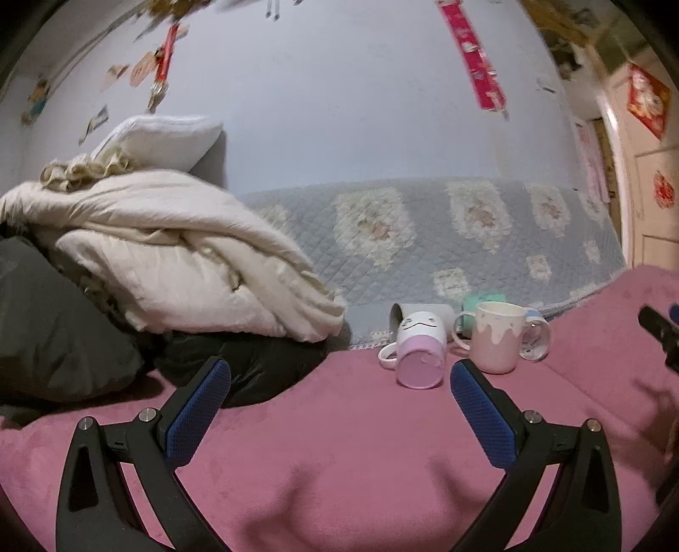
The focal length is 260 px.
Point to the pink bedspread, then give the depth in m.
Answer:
(340,446), 0.211 m

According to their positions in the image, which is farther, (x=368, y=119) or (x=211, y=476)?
(x=368, y=119)

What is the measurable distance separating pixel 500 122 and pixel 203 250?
3.071ft

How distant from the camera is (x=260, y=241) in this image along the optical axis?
0.369 metres

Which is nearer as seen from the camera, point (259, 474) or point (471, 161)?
point (259, 474)

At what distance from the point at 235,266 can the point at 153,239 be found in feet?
0.413

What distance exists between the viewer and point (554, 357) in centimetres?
33.1

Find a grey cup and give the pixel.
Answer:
[441, 312]

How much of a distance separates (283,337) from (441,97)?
32.39 inches

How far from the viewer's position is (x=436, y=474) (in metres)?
0.161

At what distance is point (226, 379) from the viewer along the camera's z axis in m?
0.103

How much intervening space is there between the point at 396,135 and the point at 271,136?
1.189ft

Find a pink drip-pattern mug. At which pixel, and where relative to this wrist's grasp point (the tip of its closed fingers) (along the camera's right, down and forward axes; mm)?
[497,338], offset (216, 39, 172)

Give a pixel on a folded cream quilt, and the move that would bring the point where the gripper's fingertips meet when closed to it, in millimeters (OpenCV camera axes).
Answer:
(170, 263), offset (-211, -60, 150)

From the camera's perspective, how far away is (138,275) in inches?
9.70

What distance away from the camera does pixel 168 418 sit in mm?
63

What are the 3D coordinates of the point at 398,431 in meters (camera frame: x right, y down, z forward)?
(0.060, 0.148, 0.228)

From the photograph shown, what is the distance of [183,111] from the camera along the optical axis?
25.10 inches

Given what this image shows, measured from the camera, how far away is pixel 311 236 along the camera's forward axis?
609 mm

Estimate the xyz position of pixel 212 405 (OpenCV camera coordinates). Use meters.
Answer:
(-0.049, 0.048, 0.087)

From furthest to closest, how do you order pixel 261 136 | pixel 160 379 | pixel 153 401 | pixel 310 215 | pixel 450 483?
pixel 261 136
pixel 310 215
pixel 160 379
pixel 153 401
pixel 450 483
